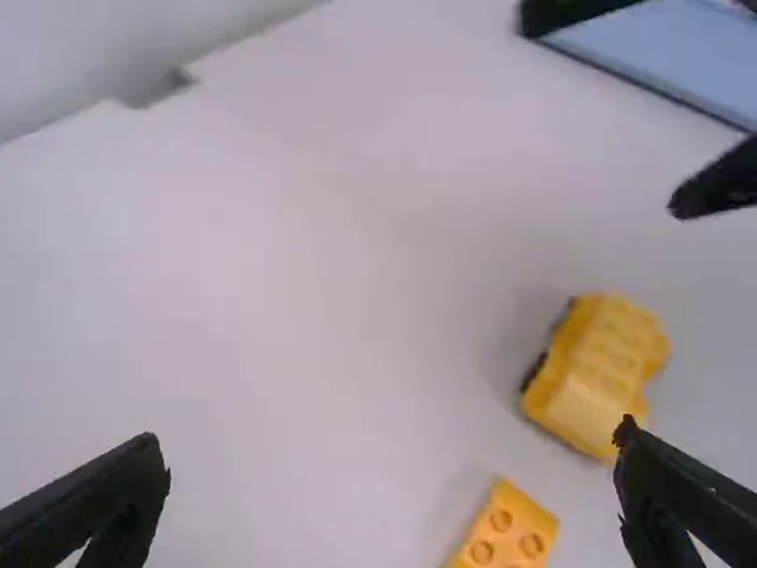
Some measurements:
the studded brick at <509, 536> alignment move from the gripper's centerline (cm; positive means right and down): (5.2, 11.3)
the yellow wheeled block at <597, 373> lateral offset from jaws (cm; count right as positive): 10.6
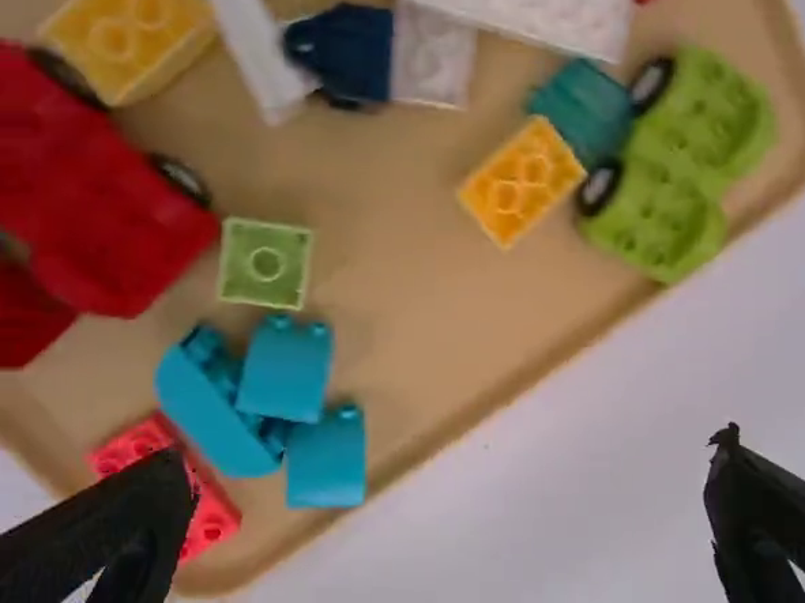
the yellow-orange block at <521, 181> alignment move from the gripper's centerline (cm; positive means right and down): (3.0, -1.3)
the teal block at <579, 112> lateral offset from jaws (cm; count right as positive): 5.5
